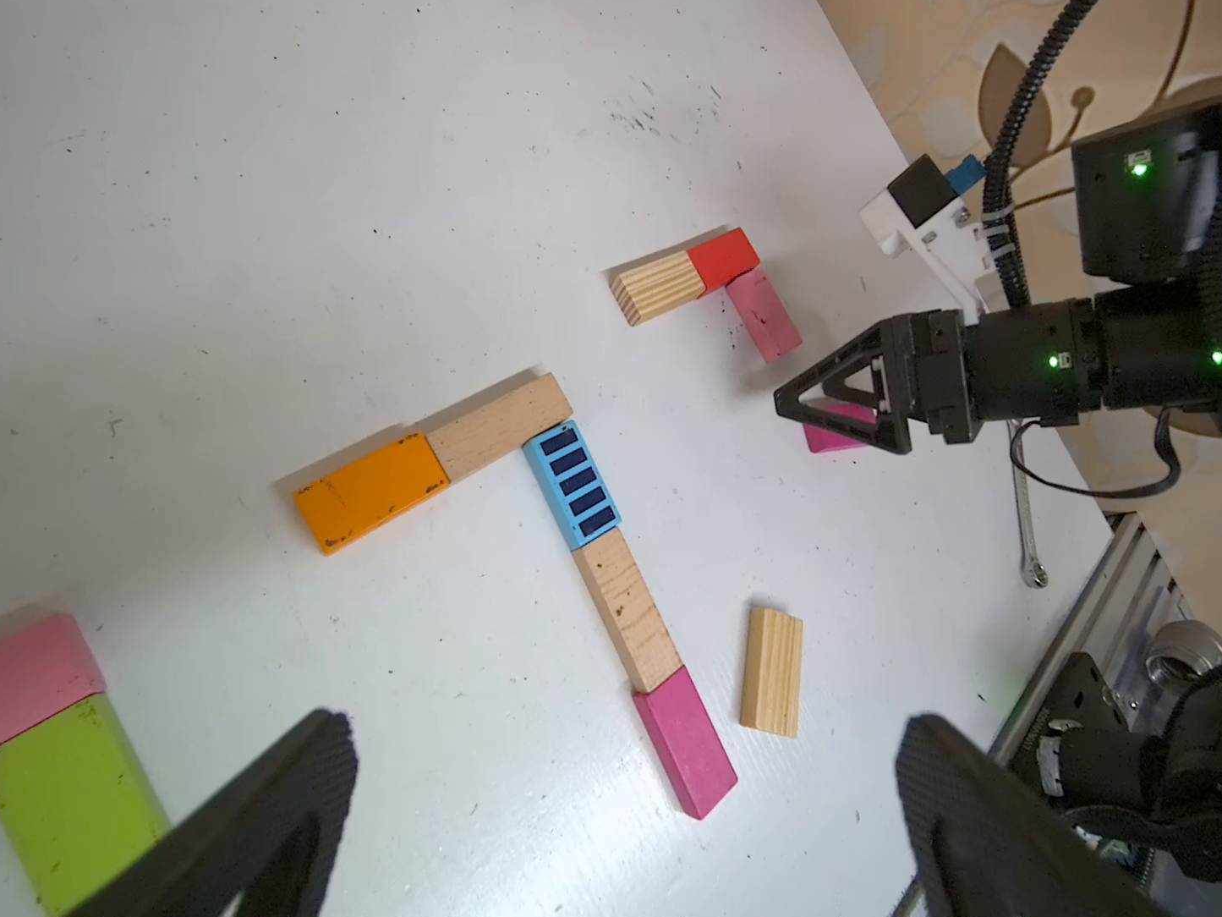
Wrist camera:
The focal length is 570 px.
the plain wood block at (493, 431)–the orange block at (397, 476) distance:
5 cm
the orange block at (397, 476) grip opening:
3 cm
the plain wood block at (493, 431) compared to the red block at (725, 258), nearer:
The plain wood block
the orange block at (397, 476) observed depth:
25 cm
